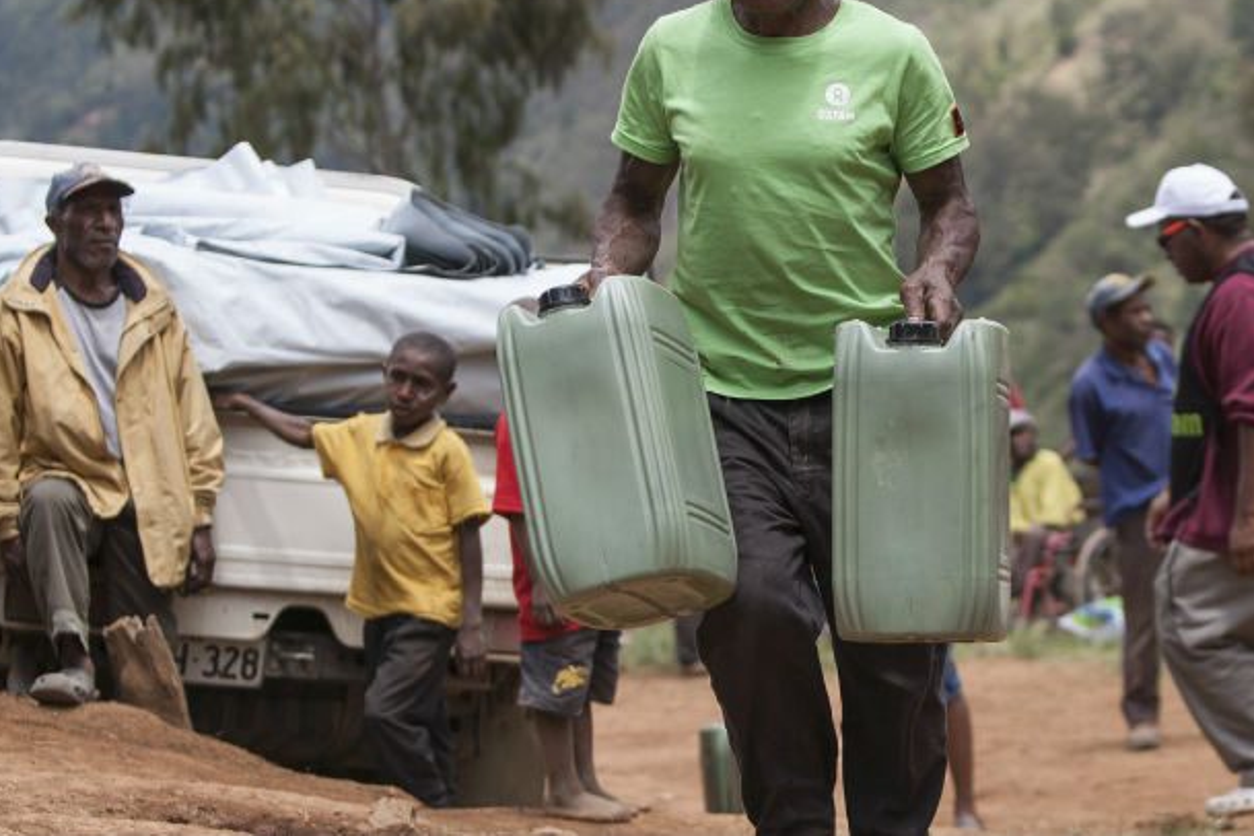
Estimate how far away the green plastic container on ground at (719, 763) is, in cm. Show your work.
Endpoints: (712, 723), (724, 814)
True size ≈ 33.8 cm
Apparent size = √((724 - 712)² + (814 - 723)²) = 92 px
Focal length ≈ 2930 px
Depth = focal length × true size / apparent size = 2930 × 33.8 / 92 = 1076.5 cm
